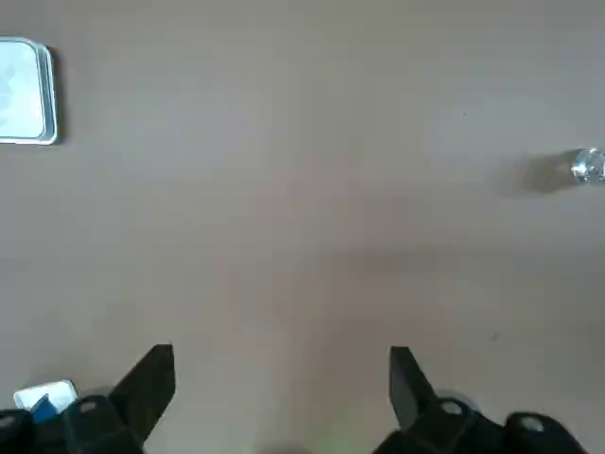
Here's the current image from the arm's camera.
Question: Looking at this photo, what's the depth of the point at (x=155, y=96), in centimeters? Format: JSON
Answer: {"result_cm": 57.8}

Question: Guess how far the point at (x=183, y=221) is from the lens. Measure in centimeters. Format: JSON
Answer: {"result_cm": 61.7}

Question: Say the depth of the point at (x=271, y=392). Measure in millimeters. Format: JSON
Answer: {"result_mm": 679}

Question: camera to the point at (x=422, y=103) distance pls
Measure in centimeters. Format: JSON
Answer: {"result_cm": 58.5}

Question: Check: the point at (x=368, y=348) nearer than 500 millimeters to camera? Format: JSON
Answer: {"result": false}

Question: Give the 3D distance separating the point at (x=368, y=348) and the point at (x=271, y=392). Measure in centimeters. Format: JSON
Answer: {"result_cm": 19.6}

